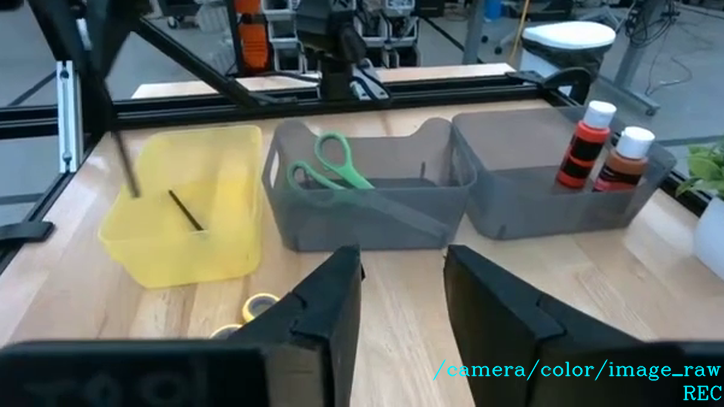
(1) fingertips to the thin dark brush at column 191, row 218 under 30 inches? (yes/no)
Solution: yes
